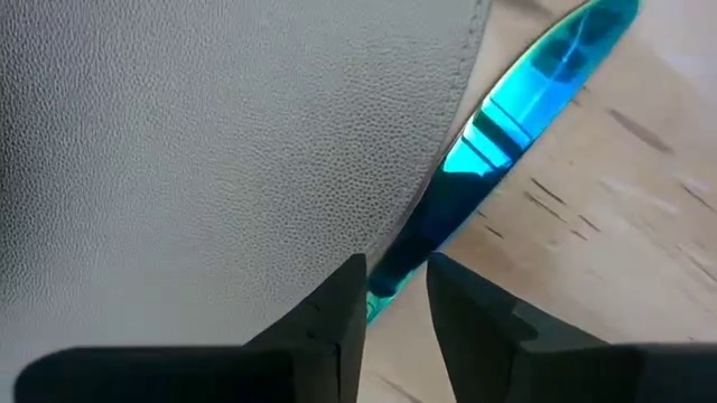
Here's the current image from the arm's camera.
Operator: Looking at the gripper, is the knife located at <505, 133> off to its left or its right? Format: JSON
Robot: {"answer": "right"}
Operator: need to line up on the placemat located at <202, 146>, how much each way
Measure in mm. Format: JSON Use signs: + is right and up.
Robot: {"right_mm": -64, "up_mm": 31}
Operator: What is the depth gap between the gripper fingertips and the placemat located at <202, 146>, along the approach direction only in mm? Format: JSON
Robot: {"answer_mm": 26}
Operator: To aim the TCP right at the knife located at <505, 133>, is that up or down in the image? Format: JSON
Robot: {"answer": "up"}
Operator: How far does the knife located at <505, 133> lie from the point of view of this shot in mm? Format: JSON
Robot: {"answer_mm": 110}
